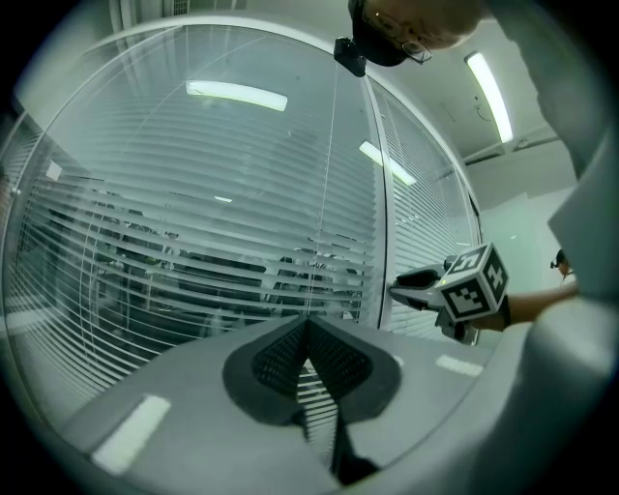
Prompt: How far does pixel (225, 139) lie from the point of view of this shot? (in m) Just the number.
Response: 0.211

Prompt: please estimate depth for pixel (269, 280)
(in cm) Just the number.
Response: 21.7

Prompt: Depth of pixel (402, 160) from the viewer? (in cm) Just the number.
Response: 46.6

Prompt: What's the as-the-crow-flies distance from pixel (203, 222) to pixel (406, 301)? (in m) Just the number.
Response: 0.357

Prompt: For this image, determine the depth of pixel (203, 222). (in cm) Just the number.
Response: 18.7

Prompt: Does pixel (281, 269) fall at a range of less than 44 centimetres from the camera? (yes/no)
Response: yes

